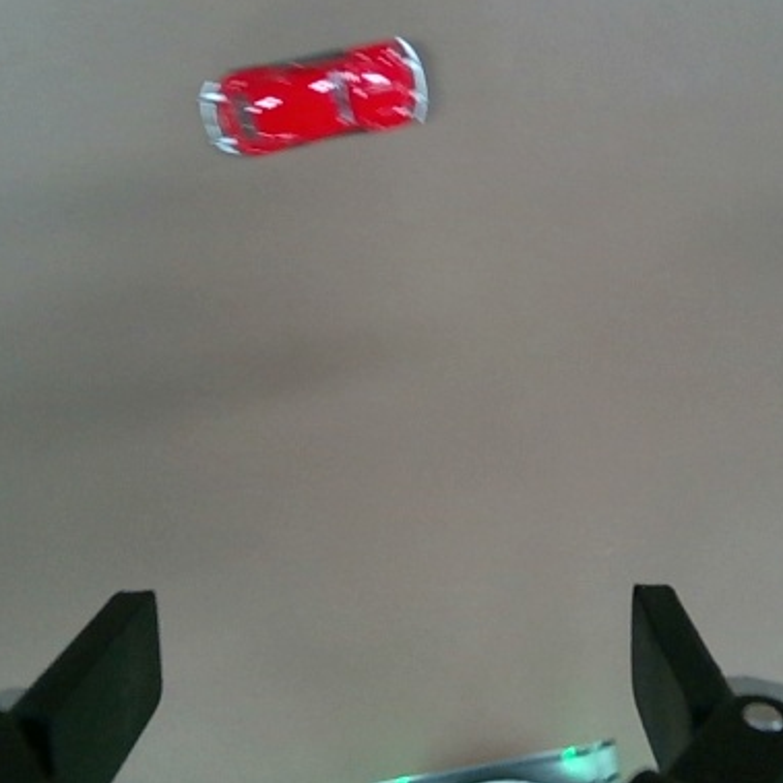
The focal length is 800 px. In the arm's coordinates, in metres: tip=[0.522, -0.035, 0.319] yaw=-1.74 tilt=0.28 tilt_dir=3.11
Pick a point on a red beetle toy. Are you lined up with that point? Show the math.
Red beetle toy: at (315, 98)
Going straight down, the gripper lands at: (410, 209)
Error right in the picture ≈ -0.047 m
Error up in the picture ≈ 0.068 m
Picture right, in the arm's axes = (cos(yaw), sin(yaw)) = (cos(-1.74), sin(-1.74)) = (-0.168, -0.986)
Picture up, in the arm's axes = (-sin(yaw), cos(yaw)) = (0.986, -0.168)
Move = error right · picture right + error up · picture up = -0.047 · (-0.168, -0.986) + 0.068 · (0.986, -0.168) = (0.075, 0.035) m
New position = tip + move = (0.522, -0.035) + (0.075, 0.035) = (0.597, 0.000) m
Distance to move = √(0.075² + 0.035²) = 0.083 m
Lined up (within 0.02 m)? 0.083 ≥ 0.02, so no
